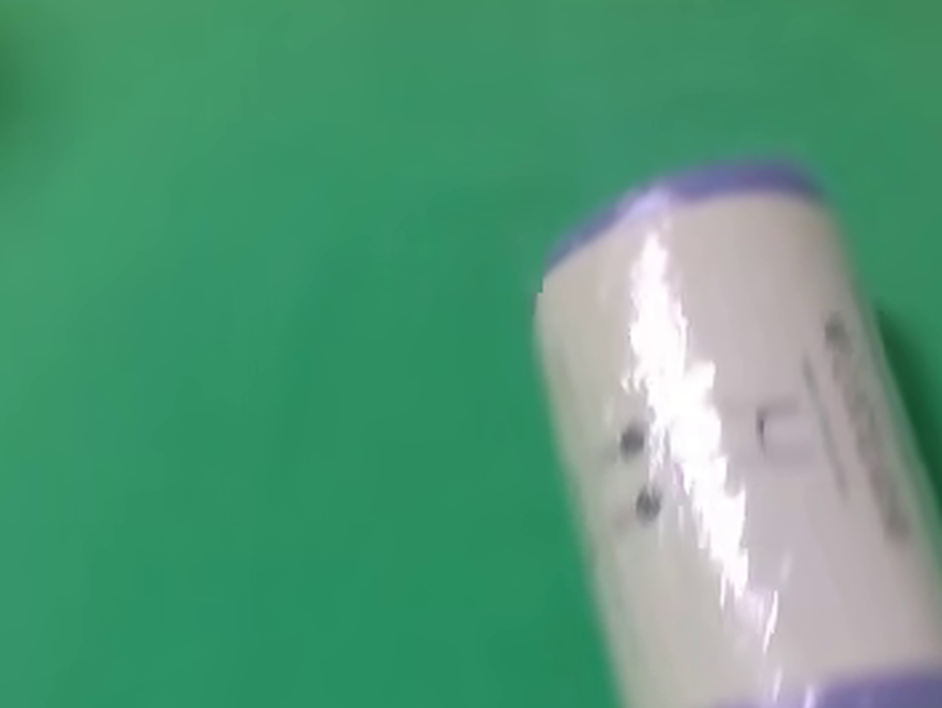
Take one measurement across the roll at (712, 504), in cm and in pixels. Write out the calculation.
Actual size ≈ 6.1 cm
Opposite edges: (585, 545), (910, 442)
Size in the image = √((910 − 585)² + (545 − 442)²) = 341 px
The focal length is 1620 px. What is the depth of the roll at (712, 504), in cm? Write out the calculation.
Depth = focal length × actual size ÷ size in the image = 1620 × 6.1 ÷ 341 = 29.0 cm
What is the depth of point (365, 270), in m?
0.372
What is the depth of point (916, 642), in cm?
27.2
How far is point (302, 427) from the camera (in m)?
0.362
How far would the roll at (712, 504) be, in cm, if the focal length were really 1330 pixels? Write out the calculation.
Depth = focal length × actual size ÷ size in the image = 1330 × 6.1 ÷ 341 = 23.8 cm
